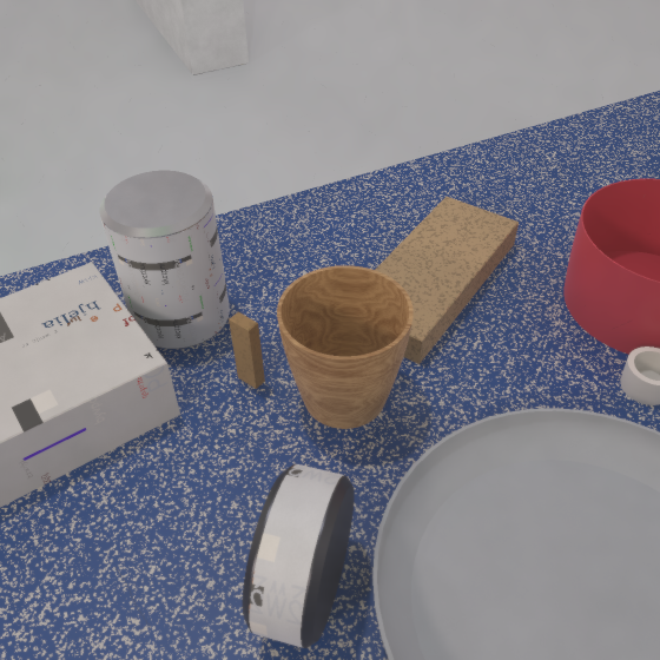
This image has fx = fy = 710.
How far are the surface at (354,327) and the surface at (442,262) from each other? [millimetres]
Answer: approx. 107 millimetres
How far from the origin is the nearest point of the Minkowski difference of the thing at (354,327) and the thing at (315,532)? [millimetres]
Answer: approx. 59 millimetres
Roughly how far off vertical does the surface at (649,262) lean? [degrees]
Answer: approx. 90°
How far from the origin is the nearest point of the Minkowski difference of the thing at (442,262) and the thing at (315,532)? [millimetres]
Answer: approx. 140 millimetres
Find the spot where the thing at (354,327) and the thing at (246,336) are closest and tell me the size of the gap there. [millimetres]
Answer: approx. 18 millimetres
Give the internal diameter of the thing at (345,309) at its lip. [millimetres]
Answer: approx. 78 millimetres
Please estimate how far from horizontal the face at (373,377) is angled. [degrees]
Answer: approx. 83°
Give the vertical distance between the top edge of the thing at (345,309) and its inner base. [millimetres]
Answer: approx. 79 millimetres
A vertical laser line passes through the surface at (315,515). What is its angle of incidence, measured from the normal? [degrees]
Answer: approx. 1°
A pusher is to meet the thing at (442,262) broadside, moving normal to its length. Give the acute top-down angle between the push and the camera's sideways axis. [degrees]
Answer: approx. 35°
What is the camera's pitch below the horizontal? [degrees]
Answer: approx. 45°
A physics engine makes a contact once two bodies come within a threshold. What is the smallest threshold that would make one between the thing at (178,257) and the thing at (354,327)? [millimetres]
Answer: approx. 69 millimetres
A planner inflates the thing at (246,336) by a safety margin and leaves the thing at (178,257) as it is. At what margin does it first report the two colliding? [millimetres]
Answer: approx. 40 millimetres
